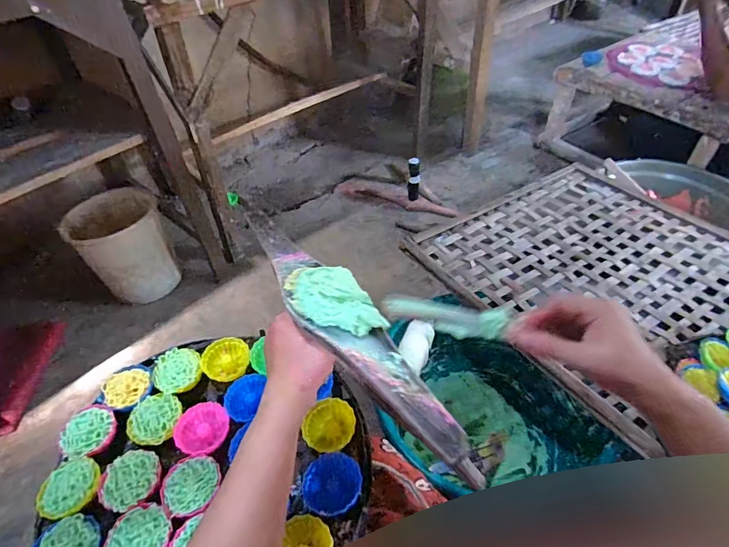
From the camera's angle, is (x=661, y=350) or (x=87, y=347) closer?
(x=661, y=350)

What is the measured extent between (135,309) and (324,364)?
109.6cm

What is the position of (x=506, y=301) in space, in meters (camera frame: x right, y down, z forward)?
(0.277, 0.055, 0.826)

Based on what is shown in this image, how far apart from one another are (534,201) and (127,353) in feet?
3.545

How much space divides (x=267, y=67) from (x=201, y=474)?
1484mm

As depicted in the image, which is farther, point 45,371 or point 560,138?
point 560,138

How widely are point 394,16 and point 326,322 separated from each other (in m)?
1.778

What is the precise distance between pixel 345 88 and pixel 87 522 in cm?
150.3

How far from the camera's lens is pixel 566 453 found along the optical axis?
830 mm

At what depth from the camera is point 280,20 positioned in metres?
1.499

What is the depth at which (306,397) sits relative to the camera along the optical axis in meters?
0.346

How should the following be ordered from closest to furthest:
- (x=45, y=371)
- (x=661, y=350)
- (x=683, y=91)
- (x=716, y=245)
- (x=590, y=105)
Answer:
(x=661, y=350) → (x=716, y=245) → (x=45, y=371) → (x=683, y=91) → (x=590, y=105)

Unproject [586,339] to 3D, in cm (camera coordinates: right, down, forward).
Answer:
(18.6, 5.5, 35.4)

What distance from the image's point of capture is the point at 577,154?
149.7 cm

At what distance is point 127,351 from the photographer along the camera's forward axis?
3.507 feet

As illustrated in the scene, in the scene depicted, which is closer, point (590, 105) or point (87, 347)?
point (87, 347)

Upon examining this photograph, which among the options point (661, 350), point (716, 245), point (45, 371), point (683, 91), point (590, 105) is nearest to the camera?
point (661, 350)

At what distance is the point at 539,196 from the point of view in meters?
1.042

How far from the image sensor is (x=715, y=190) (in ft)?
3.846

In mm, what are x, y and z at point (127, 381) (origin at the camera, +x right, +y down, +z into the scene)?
(-297, 136, 530)

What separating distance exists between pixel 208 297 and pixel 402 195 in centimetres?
73.3

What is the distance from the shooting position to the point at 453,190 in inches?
59.80

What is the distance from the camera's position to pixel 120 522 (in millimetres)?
423
